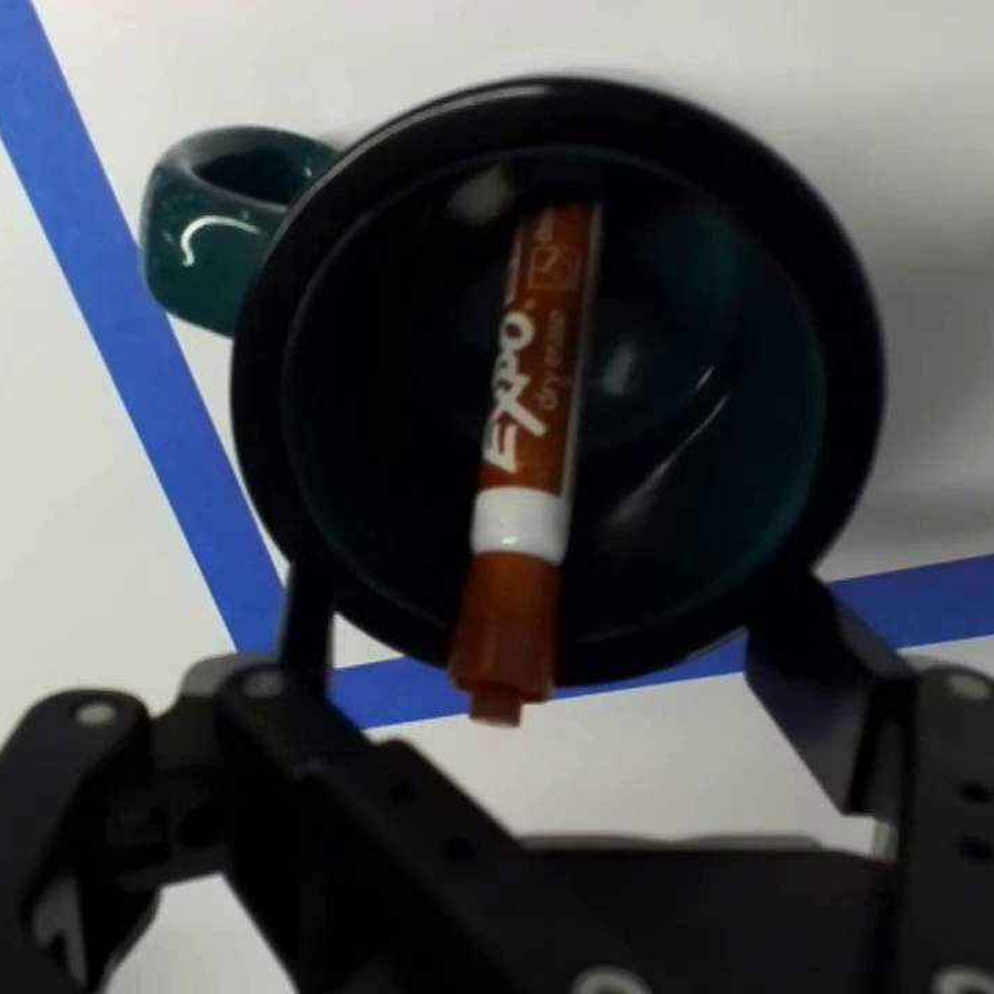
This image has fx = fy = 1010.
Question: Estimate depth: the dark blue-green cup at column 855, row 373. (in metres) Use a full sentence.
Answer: From the lens, the dark blue-green cup at column 855, row 373 is about 0.148 metres away.

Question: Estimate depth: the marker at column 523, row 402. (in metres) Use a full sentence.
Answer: From the lens, the marker at column 523, row 402 is about 0.181 metres away.

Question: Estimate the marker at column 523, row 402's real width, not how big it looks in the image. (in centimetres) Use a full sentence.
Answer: Side to side, the width of the marker at column 523, row 402 is about 1.7 centimetres.

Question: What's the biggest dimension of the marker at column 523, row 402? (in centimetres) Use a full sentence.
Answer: The actual length of the marker at column 523, row 402 is close to 9.7 centimetres.

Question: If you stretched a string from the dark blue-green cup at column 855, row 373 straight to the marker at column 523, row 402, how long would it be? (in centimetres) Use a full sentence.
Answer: The Euclidean distance from the dark blue-green cup at column 855, row 373 to the marker at column 523, row 402 measures 5.4 centimetres.

